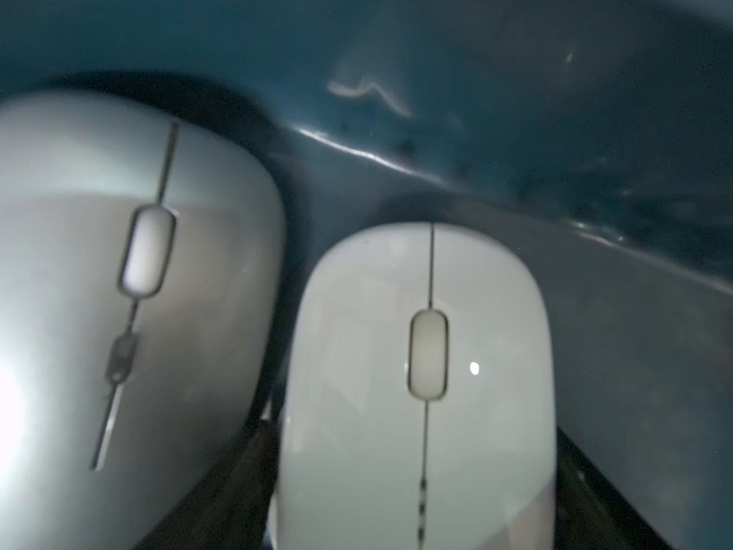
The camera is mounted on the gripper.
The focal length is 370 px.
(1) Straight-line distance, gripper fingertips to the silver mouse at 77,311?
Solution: Roughly 3.1 inches.
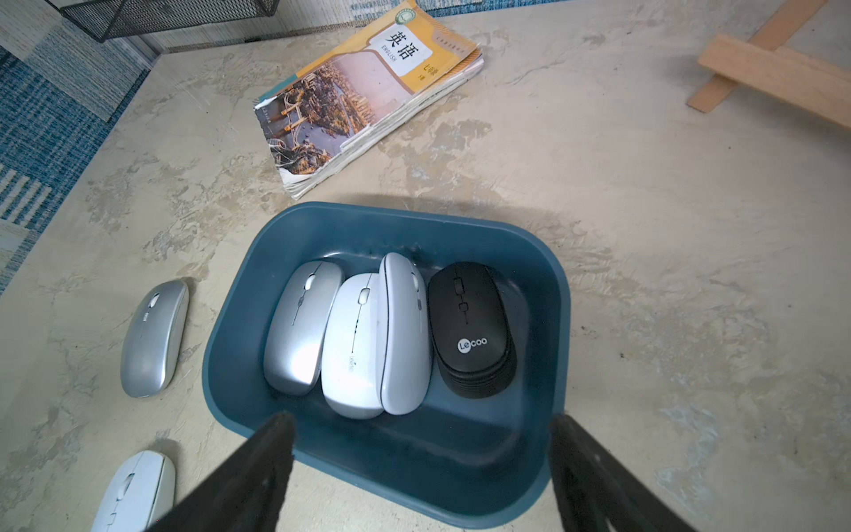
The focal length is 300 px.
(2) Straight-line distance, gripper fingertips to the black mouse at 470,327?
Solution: Roughly 5.0 inches.
